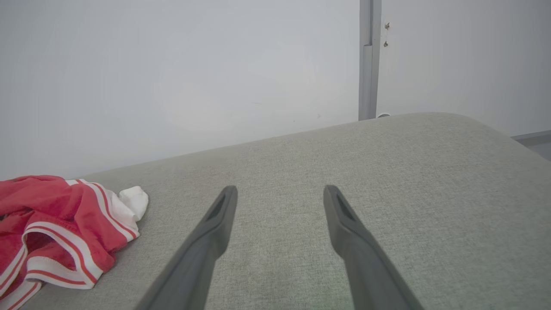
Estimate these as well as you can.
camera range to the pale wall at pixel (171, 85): 19.6 inches.
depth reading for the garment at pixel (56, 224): 7.5 inches.
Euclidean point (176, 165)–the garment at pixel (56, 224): 7.4 inches.
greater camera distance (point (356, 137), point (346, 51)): Point (346, 51).
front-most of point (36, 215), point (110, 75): Point (36, 215).
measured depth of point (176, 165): 14.6 inches.
